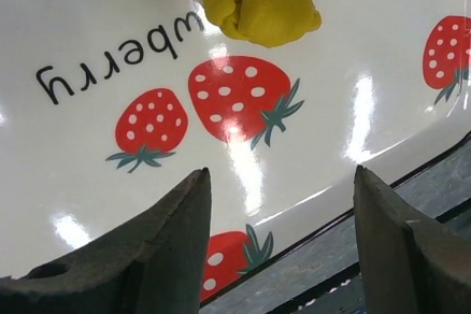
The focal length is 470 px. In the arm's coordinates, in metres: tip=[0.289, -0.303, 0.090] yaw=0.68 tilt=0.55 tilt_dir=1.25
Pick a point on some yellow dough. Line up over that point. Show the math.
Yellow dough: pixel (257, 4)
Going straight down, the gripper lands at: (203, 75)
Offset right in the image: about 0.013 m
Offset up in the image: about 0.041 m
Image right, in the arm's axes = (cos(yaw), sin(yaw)) = (cos(0.68), sin(0.68)) = (0.778, 0.629)
Image up, in the arm's axes = (-sin(yaw), cos(yaw)) = (-0.629, 0.778)
Move = offset right * image right + offset up * image up = 0.013 * (0.778, 0.629) + 0.041 * (-0.629, 0.778) = (-0.016, 0.040) m
New position = tip + move = (0.289, -0.303) + (-0.016, 0.040) = (0.273, -0.263) m
Length of the move = sqrt((-0.016)^2 + 0.040^2) = 0.043 m
Lined up to begin with (within 0.02 m)? 0.043 >= 0.02, so no
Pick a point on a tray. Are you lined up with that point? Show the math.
Tray: pixel (26, 51)
Going straight down, the gripper lands at: (203, 75)
Offset right in the image: about -0.063 m
Offset up in the image: about 0.027 m
Image right, in the arm's axes = (cos(yaw), sin(yaw)) = (cos(0.68), sin(0.68)) = (0.778, 0.629)
Image up, in the arm's axes = (-sin(yaw), cos(yaw)) = (-0.629, 0.778)
Move = offset right * image right + offset up * image up = -0.063 * (0.778, 0.629) + 0.027 * (-0.629, 0.778) = (-0.066, -0.019) m
New position = tip + move = (0.289, -0.303) + (-0.066, -0.019) = (0.223, -0.322) m
Length of the move = sqrt((-0.066)^2 + (-0.019)^2) = 0.069 m
Lined up (within 0.02 m)? 0.069 >= 0.02, so no
